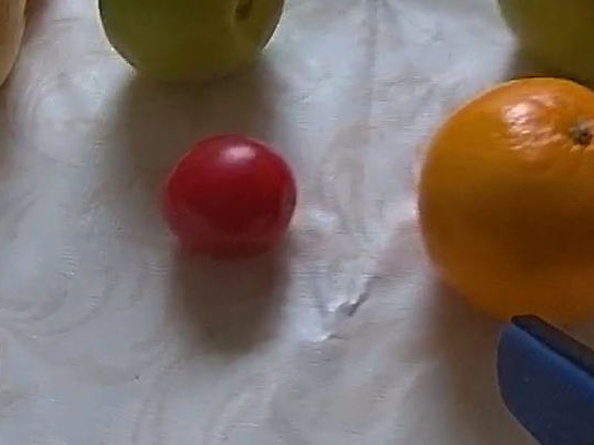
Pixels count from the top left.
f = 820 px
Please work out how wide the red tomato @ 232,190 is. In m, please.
The red tomato @ 232,190 measures 0.032m across.
